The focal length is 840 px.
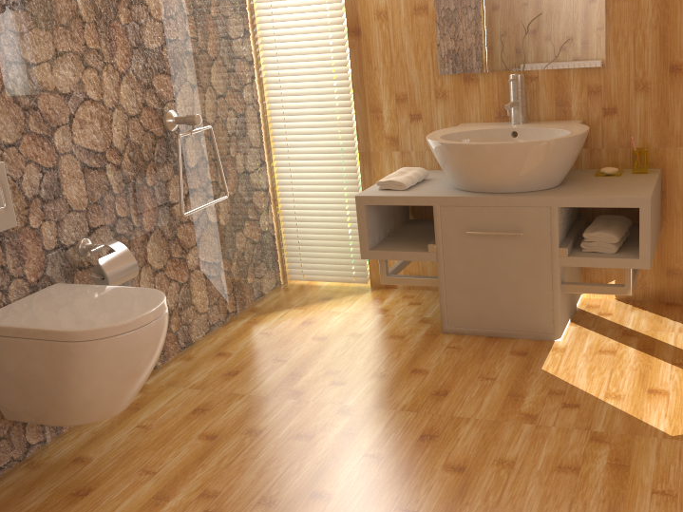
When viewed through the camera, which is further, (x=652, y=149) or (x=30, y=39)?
(x=652, y=149)

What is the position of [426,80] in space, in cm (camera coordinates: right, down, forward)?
(37, -76, 362)

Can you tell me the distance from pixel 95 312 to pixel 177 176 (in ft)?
3.36

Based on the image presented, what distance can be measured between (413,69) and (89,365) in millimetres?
1957

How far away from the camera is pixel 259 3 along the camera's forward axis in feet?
12.7

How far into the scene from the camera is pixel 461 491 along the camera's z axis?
2.29 meters

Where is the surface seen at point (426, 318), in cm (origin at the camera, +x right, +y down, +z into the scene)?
(36, 27, 357)

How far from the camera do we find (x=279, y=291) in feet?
13.5

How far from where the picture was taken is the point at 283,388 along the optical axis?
305 cm

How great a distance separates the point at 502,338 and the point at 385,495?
1.14m

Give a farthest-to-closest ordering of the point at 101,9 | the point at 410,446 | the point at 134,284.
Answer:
the point at 134,284, the point at 101,9, the point at 410,446

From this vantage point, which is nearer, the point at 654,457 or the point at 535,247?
the point at 654,457

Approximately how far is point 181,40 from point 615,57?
171 cm

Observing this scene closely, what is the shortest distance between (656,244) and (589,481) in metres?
1.29

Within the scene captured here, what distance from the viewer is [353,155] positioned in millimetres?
3884

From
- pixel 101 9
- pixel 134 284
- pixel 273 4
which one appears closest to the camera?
pixel 101 9

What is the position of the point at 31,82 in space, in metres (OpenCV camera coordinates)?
(-0.96, -0.54, 2.69)

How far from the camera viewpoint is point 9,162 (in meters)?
2.61

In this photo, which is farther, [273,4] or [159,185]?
[273,4]

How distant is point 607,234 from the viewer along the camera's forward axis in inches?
121

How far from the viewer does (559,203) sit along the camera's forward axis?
9.96 feet

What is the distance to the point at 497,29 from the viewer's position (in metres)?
3.43

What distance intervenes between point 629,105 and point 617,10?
0.37m
